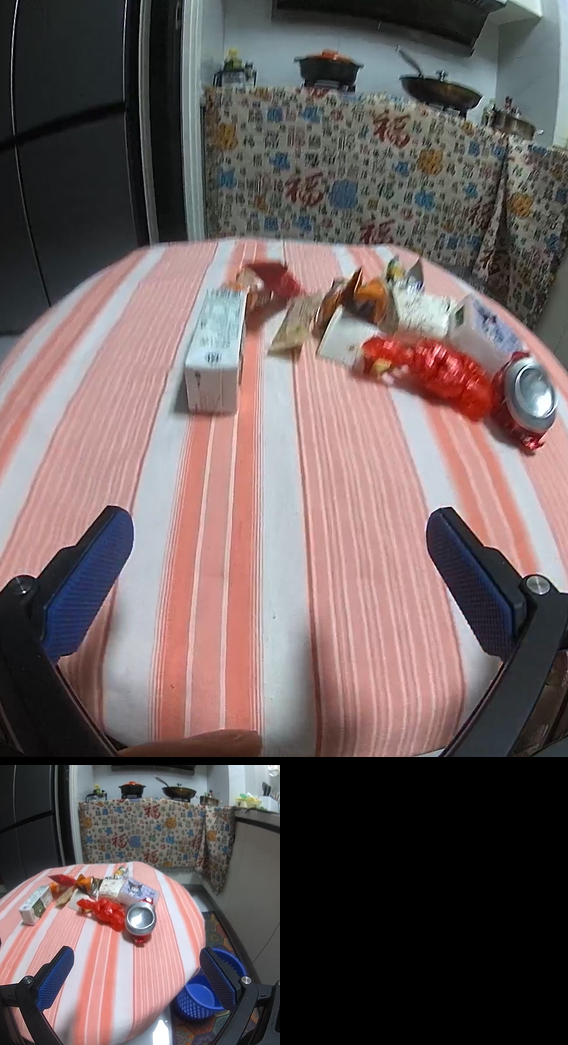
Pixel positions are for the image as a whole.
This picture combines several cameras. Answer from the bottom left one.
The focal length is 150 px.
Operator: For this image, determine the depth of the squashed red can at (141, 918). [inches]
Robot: 10.2
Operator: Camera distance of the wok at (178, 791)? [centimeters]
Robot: 96.5
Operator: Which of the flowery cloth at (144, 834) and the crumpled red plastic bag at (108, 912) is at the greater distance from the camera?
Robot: flowery cloth
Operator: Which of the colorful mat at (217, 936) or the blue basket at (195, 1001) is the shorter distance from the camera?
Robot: blue basket
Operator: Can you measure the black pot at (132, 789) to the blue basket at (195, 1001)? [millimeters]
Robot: 1459
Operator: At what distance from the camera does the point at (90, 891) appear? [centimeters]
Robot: 34.5
